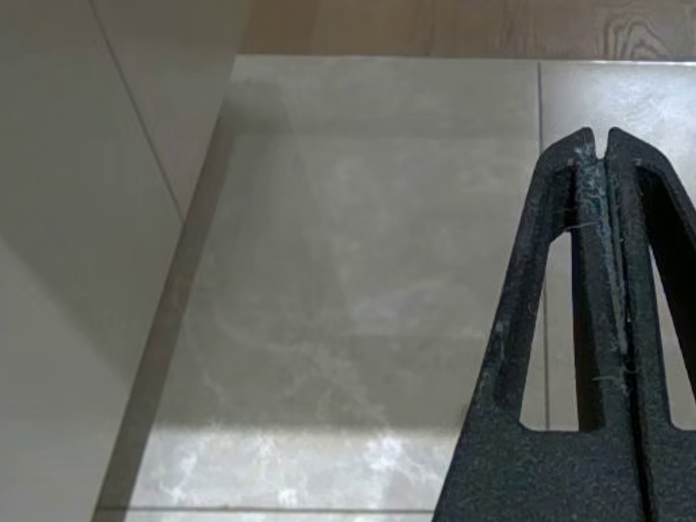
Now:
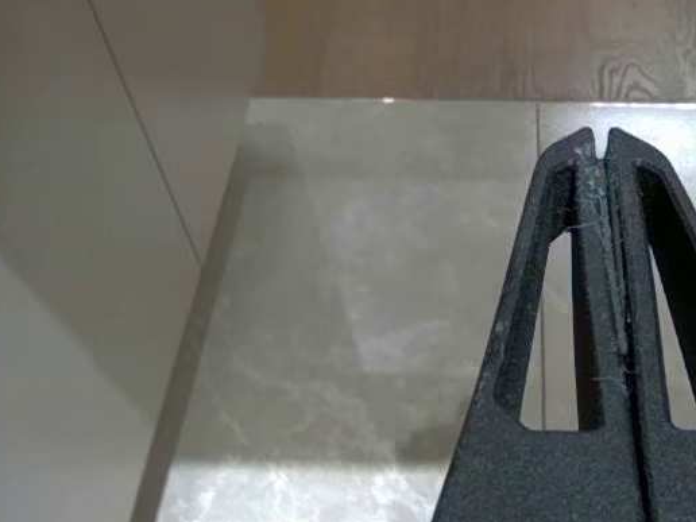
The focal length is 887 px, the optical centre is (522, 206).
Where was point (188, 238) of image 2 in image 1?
[167, 187]
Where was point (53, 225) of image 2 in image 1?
[10, 153]
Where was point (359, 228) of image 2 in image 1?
[352, 186]
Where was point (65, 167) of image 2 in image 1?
[24, 91]
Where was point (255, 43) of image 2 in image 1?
out of view
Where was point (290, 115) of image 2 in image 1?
[280, 72]
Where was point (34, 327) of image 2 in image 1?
out of view
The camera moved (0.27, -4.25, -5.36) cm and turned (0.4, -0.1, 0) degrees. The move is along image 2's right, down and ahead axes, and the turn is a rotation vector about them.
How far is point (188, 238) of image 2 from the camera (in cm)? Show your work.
Match in image 1: (167, 187)
Lens distortion: small
With the camera's turn undone = (167, 187) rotated by (-0.4, 0.1, 0) degrees = (169, 193)
Shift in y = 193 − 238 = -45 px
Pixels from centre = 193 − 206 = -13 px
Depth = (focal length × move down − pixels from centre × move ahead) ÷ shift = (887 × (-4.25) − (-13) × (-5.36)) ÷ (-45) = (-3769.75 − 69.68) ÷ (-45) = -3839.43 ÷ (-45) = 85.3 cm
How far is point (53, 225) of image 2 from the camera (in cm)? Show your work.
Match in image 1: (10, 153)
Lens distortion: small
With the camera's turn undone = (10, 153) rotated by (-0.4, 0.1, 0) degrees = (12, 159)
Shift in y = 159 − 225 = -66 px
Pixels from centre = 159 − 206 = -47 px
Depth = (focal length × move down − pixels from centre × move ahead) ÷ shift = (887 × (-4.25) − (-47) × (-5.36)) ÷ (-66) = (-3769.75 − 251.92) ÷ (-66) = -4021.67 ÷ (-66) = 60.9 cm
